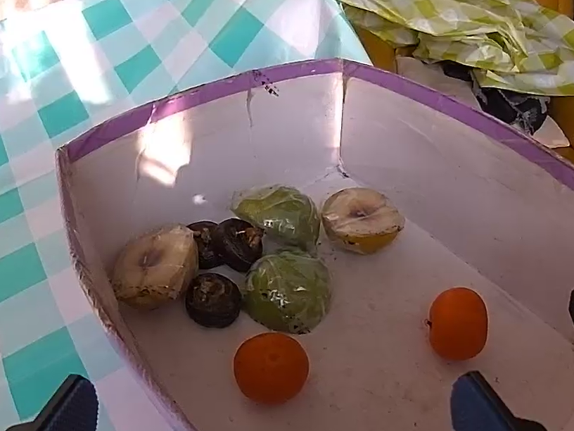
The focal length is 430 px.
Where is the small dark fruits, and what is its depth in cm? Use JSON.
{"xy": [214, 298], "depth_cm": 27.2}
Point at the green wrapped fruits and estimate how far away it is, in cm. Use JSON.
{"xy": [288, 291], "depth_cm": 26.6}
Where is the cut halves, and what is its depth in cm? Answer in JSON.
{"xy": [156, 267], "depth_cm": 27.0}
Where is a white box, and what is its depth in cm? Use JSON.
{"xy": [207, 126], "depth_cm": 30.4}
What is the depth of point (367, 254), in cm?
32.6
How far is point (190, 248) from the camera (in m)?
0.276
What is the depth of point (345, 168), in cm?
39.2
